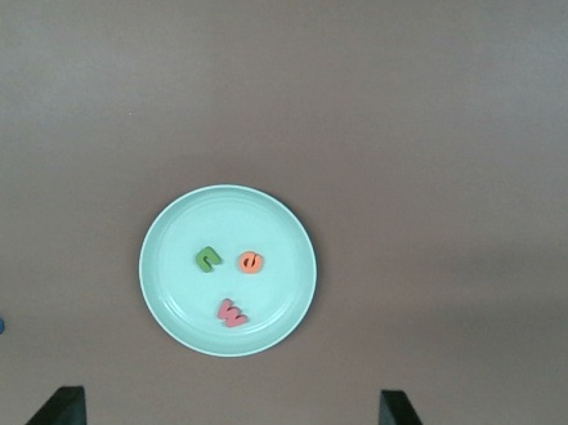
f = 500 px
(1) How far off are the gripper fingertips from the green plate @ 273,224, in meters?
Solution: 0.407m
